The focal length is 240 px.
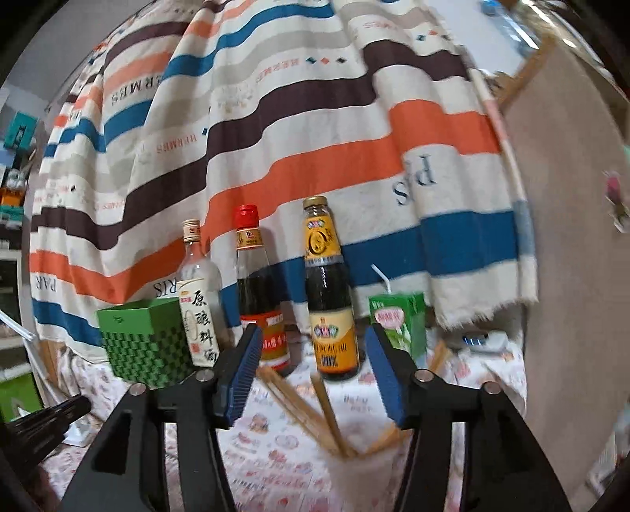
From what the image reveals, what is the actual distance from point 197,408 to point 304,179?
314mm

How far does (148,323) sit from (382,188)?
39.7cm

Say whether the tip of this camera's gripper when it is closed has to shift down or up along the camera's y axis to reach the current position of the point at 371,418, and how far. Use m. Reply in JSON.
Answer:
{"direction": "down", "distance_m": 0.167}

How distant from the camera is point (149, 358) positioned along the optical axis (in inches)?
11.52

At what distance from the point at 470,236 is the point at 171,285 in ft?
1.725

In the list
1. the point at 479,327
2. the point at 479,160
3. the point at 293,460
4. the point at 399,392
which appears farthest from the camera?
the point at 479,327

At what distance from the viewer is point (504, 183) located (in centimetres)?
22.8

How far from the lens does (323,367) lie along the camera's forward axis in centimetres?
30.2

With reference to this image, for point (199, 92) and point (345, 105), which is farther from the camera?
point (199, 92)

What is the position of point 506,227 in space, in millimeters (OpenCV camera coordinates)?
(242, -48, 232)

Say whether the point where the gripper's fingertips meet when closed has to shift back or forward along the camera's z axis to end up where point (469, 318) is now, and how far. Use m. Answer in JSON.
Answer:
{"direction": "forward", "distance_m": 0.084}

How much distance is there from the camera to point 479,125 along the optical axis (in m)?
0.228

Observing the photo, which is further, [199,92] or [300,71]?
[199,92]

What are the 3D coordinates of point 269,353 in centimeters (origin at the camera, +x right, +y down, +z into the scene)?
(-6.5, 12.5, 32.2)

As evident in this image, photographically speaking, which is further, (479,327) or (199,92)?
(199,92)

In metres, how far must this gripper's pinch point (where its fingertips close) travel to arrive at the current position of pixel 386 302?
0.185

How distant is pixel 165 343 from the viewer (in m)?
0.308

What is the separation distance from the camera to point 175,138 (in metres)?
0.369

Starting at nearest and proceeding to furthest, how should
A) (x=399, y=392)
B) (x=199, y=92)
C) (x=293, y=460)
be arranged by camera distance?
(x=399, y=392)
(x=293, y=460)
(x=199, y=92)

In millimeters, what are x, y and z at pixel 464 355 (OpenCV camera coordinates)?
(202, 123, 267)

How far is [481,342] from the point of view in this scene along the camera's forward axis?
0.272m

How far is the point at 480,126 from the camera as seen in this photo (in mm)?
228

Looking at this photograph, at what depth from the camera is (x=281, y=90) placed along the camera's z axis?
0.306 meters

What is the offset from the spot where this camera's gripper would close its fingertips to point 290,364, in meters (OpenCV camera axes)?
(-0.038, 0.115, 0.217)

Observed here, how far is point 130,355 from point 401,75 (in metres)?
0.579

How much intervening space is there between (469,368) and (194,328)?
1.323ft

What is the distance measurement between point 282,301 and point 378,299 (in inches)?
6.54
